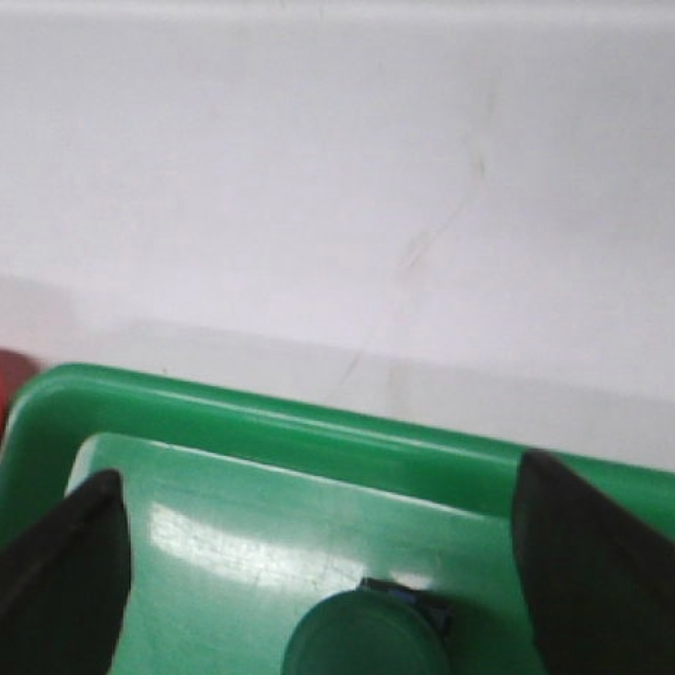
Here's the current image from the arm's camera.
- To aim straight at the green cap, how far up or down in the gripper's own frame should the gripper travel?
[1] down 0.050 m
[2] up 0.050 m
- [1] down 0.050 m
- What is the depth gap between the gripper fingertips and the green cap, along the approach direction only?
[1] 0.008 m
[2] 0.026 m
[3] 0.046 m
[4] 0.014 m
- [2] 0.026 m
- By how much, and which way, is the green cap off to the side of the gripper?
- right 0.008 m
